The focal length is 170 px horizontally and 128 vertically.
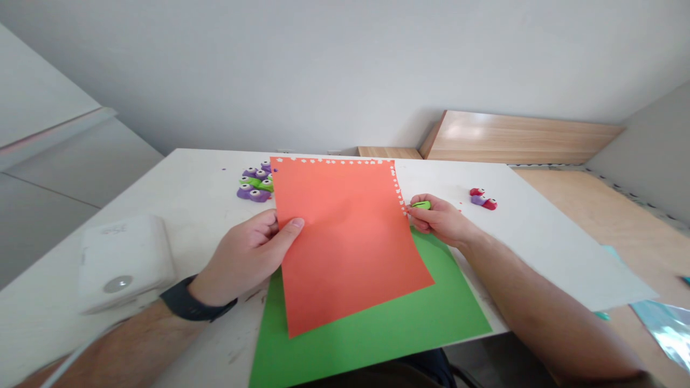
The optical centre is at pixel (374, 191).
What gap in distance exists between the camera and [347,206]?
0.271 m

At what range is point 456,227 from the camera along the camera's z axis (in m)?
0.261

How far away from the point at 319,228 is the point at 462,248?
0.233 metres

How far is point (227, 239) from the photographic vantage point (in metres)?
0.181

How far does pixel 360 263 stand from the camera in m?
0.249

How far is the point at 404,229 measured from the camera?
30.7cm

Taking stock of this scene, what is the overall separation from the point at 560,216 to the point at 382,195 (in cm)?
48.6

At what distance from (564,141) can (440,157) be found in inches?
41.33

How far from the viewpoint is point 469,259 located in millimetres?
275

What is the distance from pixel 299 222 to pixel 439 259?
0.256 m

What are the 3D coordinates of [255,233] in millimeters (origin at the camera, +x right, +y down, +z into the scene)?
(-137, 64, 193)

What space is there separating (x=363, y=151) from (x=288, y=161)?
0.823 metres

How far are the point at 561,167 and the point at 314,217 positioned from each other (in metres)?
2.161

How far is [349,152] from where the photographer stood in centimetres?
104.5

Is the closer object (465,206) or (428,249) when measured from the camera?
(428,249)

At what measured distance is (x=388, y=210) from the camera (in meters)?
0.303

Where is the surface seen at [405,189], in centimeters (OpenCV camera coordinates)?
(8.5, -0.6, 44.9)

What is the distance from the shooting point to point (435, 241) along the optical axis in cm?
32.6

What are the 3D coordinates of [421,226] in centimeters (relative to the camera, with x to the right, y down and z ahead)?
(8.5, 8.2, 29.9)

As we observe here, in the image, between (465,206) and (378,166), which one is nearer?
(378,166)
